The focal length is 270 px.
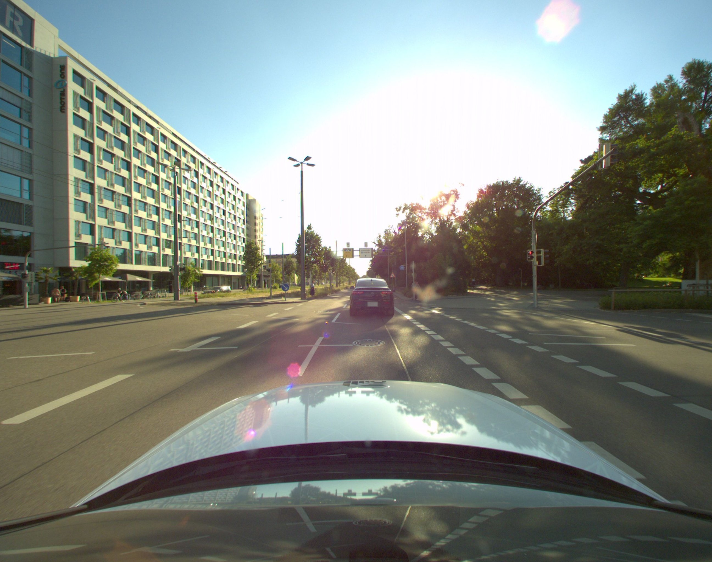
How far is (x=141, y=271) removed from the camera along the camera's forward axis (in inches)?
1821

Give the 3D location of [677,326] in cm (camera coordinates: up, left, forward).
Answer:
(-136, -926, 781)

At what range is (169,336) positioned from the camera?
24.8 ft

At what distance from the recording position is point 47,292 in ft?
110

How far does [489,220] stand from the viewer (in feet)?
143

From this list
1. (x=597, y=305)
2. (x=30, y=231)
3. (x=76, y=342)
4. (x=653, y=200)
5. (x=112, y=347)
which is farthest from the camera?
(x=30, y=231)

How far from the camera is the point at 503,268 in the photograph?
179 feet

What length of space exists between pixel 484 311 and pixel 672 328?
246 inches

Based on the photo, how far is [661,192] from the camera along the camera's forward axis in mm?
19264

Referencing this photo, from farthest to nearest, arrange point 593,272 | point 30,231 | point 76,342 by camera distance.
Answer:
point 593,272, point 30,231, point 76,342

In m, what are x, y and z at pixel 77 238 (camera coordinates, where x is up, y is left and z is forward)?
(5.37, 37.31, 35.07)

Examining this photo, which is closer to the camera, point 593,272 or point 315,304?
point 315,304

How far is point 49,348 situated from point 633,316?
18107mm

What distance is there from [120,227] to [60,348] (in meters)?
47.2

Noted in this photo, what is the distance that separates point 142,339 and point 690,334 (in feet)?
45.8

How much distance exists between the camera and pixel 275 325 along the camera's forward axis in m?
9.26

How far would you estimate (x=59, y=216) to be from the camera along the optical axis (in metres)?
34.1

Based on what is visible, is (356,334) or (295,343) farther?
(356,334)

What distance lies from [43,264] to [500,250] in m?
66.2

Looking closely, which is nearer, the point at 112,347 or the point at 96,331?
the point at 112,347

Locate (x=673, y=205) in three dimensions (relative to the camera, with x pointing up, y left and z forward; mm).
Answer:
(3532, -15061, 12825)

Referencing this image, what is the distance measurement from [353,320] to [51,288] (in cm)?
4588

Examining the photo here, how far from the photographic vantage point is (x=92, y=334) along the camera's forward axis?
804 cm
